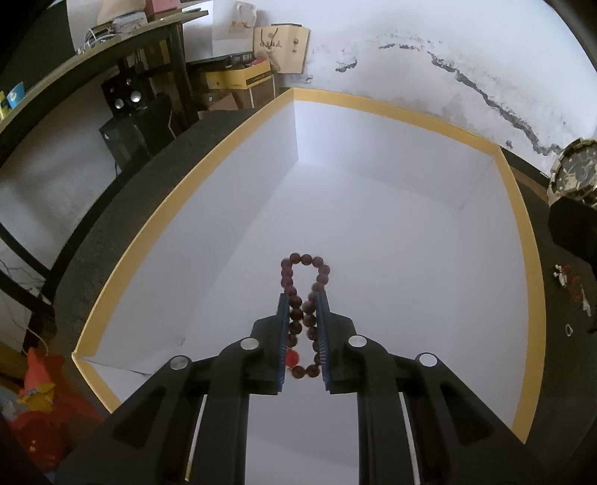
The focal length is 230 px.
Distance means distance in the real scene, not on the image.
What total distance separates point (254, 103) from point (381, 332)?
4.112 feet

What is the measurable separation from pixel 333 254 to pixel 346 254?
0.013m

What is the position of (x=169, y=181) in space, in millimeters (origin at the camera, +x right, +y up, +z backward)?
(-197, 90, -299)

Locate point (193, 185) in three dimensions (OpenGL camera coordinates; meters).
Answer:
(-0.071, 0.038, -0.140)

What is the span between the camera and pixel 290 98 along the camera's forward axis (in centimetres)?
21.6

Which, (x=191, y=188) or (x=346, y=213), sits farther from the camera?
(x=346, y=213)

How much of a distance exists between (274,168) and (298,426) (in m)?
0.250

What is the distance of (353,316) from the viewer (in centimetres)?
18.6

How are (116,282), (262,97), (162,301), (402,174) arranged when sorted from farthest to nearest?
(262,97)
(402,174)
(162,301)
(116,282)

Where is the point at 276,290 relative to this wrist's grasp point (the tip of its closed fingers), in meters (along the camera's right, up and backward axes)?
(-0.021, -0.009, -0.071)

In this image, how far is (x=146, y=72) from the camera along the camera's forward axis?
1.830 feet

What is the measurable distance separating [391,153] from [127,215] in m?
0.363

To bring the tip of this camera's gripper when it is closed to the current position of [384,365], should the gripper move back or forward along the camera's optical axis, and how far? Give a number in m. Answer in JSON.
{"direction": "back", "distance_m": 0.065}

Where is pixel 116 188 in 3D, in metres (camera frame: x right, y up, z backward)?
(-0.963, 0.277, -0.896)

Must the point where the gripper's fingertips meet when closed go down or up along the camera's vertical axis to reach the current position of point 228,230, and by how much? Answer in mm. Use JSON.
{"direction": "up", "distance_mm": 45}

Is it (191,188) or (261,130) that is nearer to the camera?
(191,188)

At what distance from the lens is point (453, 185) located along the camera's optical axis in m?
0.224

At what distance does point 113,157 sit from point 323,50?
133.5 cm

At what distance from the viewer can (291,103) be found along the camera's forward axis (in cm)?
22.3

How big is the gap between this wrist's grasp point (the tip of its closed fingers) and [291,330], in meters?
0.020

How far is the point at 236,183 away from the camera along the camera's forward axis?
0.613ft

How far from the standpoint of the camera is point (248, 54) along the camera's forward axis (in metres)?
0.870

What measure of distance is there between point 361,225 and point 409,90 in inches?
54.27

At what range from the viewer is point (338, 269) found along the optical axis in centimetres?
21.1

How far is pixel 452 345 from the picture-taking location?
162 mm

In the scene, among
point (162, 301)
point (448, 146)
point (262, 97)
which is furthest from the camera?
point (262, 97)

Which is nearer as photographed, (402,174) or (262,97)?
(402,174)
